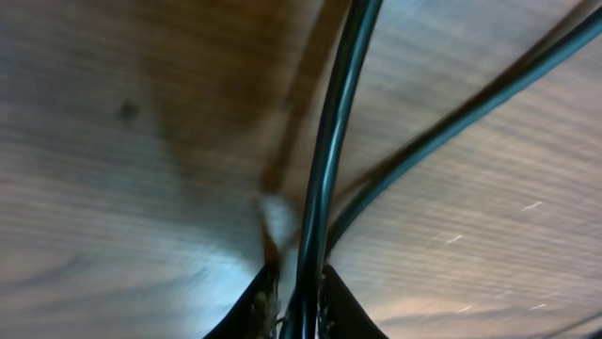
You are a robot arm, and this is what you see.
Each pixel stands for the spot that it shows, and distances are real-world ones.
The direct distance between pixel 265,138 and pixel 286,214 works out to 1 in.
Seen from the camera, pixel 265,138 lies at a depth of 3 in.
Of pixel 336,63 and pixel 417,232, the lower depth value goes to pixel 336,63.
The range from the camera to pixel 197,266 is 4 in.
